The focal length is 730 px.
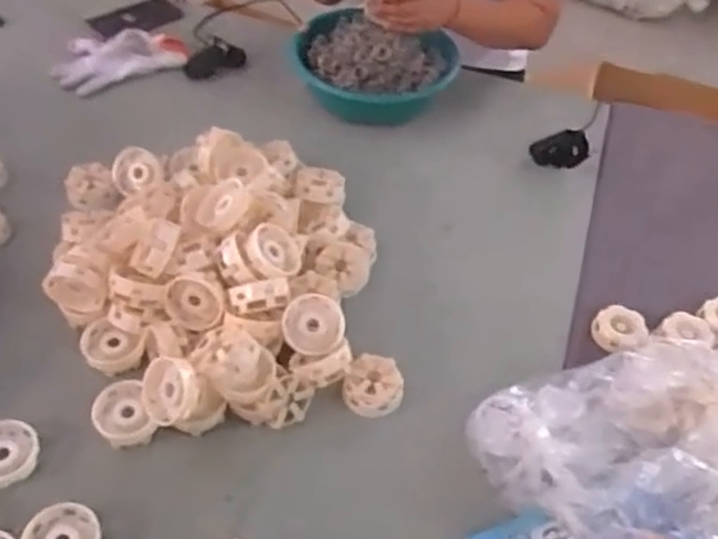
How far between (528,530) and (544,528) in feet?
0.053

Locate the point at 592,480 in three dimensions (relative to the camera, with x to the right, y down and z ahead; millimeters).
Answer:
(226, 205, 711)

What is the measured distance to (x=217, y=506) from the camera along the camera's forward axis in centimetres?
74.0

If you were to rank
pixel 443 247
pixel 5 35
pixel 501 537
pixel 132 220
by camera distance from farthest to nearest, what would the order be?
pixel 5 35
pixel 443 247
pixel 132 220
pixel 501 537

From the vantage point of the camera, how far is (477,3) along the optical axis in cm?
124.5

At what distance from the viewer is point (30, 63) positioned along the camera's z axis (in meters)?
1.240

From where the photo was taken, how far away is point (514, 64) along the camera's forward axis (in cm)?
140.9

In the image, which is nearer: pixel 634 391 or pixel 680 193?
pixel 634 391

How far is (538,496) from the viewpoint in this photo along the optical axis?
708 mm

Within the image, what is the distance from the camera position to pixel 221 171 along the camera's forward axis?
0.971 m

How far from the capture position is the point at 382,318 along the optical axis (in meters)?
0.983

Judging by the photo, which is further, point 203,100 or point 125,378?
point 203,100

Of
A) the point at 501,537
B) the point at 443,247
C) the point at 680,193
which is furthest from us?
the point at 680,193

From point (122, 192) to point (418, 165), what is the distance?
438 mm

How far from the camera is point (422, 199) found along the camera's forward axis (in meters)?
1.090

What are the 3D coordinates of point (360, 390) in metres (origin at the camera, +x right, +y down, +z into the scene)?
(0.002, 0.133, 0.809)

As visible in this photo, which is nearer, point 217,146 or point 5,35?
point 217,146

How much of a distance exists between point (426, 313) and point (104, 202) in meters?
0.471

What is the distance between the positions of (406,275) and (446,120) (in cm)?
30.0

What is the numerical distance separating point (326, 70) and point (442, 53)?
18.7 centimetres

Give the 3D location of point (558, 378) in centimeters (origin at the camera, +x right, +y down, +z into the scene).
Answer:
(22.6, 12.3, 82.7)

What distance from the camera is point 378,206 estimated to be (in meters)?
1.080

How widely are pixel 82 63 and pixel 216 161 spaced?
42.3 cm
